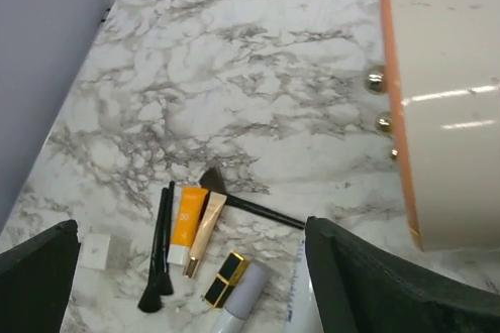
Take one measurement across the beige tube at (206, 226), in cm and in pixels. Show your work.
True size ≈ 12.4 cm
Endpoints: (190, 276), (218, 194)
Size in pixels = √((218 − 190)² + (276 − 194)²) = 87 px
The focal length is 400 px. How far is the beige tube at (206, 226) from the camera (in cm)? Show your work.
Distance = focal length × true size ÷ size in pixels = 400 × 12.4 ÷ 87 = 57.0 cm
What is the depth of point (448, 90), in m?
0.234
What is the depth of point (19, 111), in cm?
86.4
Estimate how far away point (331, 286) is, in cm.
12.0
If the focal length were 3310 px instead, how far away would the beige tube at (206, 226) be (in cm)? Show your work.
Distance = focal length × true size ÷ size in pixels = 3310 × 12.4 ÷ 87 = 471.8 cm
